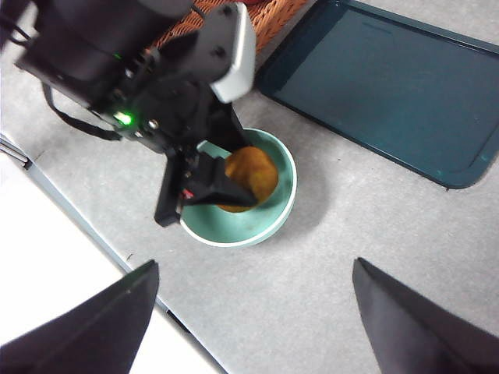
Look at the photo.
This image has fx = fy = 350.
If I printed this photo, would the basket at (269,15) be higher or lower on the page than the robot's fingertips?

higher

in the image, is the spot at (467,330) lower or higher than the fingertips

lower

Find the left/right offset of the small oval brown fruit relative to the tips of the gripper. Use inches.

left 0.2

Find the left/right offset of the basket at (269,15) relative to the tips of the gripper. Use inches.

right 0.6

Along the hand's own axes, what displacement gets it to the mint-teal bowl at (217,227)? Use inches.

left 1.5, down 3.6, forward 8.0

